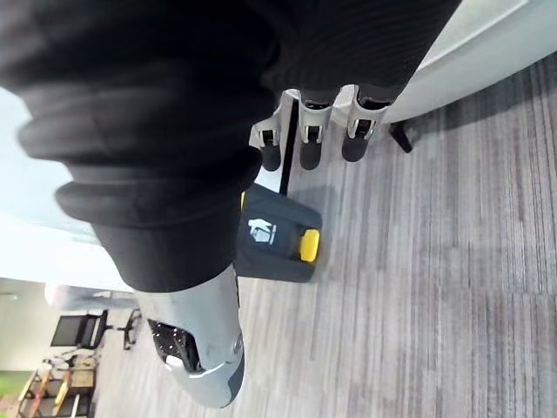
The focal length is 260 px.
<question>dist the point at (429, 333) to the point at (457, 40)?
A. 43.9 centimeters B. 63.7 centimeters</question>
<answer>B</answer>
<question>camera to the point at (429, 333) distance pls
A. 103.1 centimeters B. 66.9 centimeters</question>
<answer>B</answer>
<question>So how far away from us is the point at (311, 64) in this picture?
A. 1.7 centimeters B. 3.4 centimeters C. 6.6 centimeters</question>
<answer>C</answer>
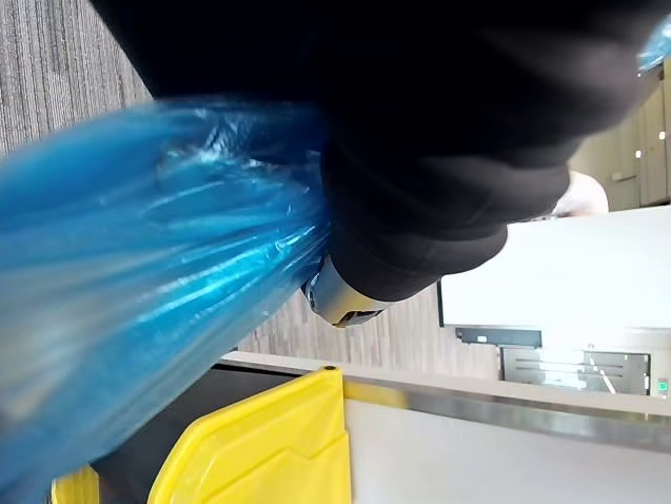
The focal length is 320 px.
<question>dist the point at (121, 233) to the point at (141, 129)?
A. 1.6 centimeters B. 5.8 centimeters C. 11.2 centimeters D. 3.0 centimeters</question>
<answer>D</answer>
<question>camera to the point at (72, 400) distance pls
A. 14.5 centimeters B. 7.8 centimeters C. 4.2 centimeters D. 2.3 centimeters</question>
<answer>A</answer>
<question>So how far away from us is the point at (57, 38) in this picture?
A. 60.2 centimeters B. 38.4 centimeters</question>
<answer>A</answer>
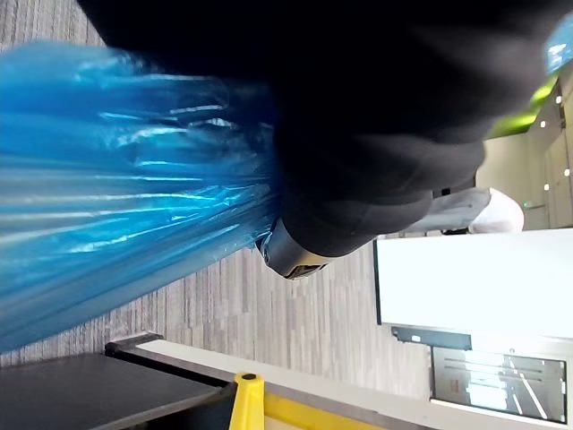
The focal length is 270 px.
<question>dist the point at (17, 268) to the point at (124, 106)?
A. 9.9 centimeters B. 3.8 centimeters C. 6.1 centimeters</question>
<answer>C</answer>
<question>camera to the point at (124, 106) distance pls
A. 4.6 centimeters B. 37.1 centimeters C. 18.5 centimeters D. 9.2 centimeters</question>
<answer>D</answer>
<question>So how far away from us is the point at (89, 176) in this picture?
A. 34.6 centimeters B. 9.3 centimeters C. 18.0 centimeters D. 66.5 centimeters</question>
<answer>B</answer>
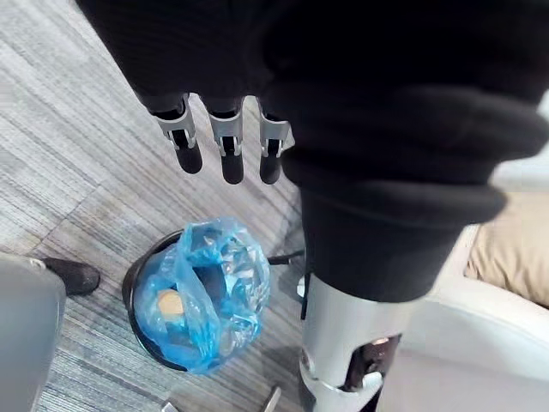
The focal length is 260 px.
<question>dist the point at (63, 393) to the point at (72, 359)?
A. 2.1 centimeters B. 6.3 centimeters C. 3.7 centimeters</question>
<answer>B</answer>
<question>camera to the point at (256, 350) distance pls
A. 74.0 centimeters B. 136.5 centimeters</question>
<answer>A</answer>
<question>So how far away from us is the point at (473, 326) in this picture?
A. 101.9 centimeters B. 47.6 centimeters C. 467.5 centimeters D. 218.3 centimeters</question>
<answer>B</answer>
